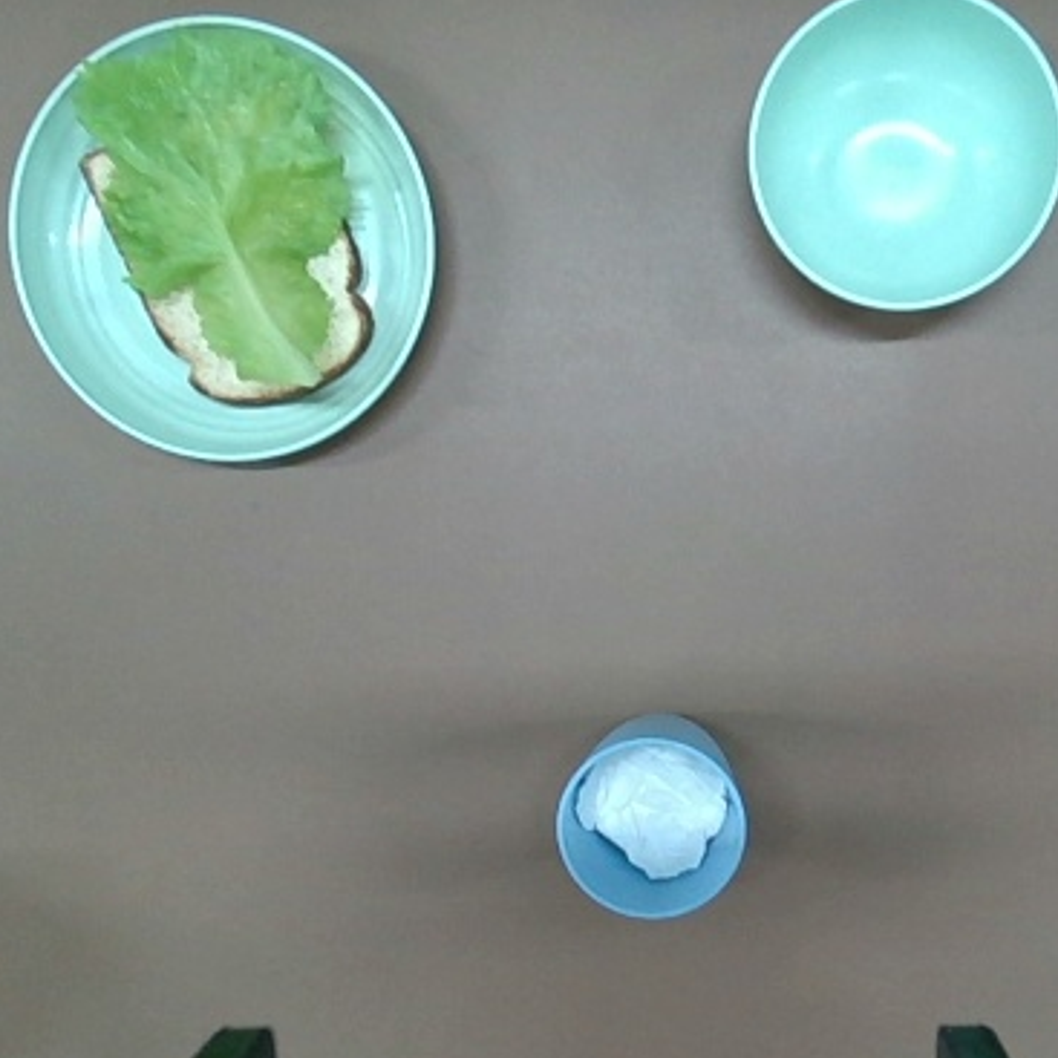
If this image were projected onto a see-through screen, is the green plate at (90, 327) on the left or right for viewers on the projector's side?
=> left
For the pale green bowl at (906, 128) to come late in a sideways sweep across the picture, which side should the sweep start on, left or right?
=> left
